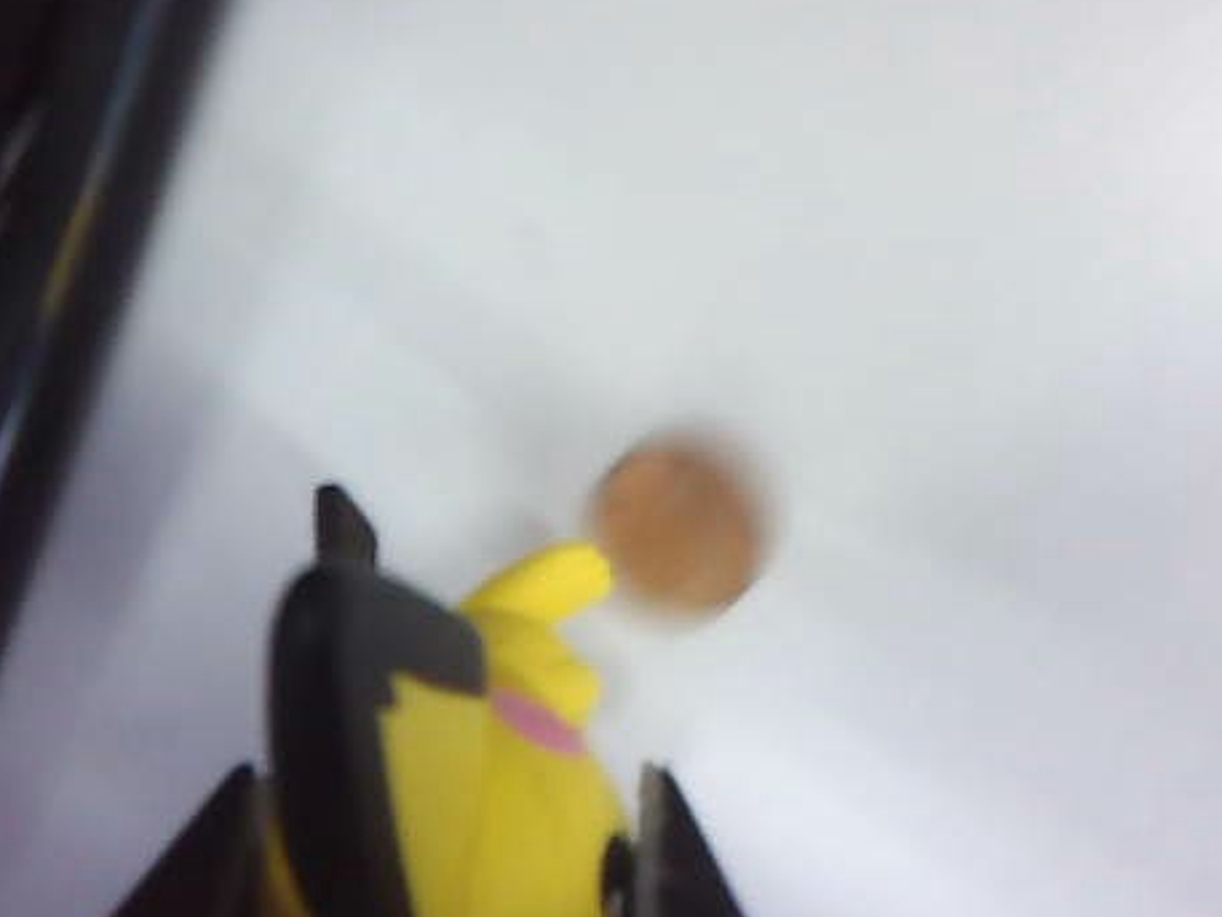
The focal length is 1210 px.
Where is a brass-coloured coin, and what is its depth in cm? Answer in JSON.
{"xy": [685, 519], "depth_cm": 13.3}
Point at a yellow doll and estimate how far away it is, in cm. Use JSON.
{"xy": [490, 747], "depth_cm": 8.6}
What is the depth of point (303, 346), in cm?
14.5
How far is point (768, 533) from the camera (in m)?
0.131
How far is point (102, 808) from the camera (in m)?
0.152
